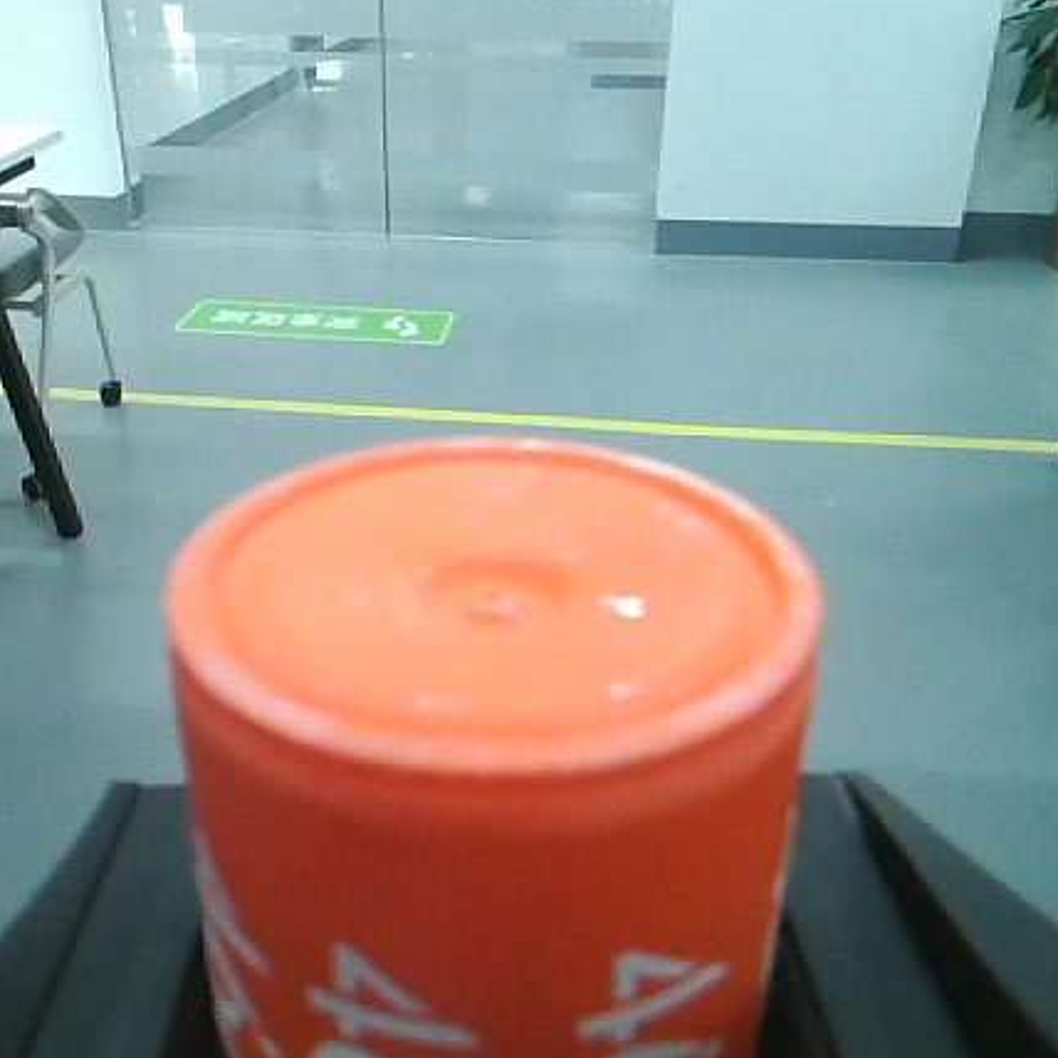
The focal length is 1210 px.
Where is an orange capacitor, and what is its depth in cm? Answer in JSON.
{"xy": [498, 676], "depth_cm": 7.4}
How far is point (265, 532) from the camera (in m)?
0.09
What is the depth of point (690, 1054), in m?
0.08
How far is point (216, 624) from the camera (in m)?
0.08
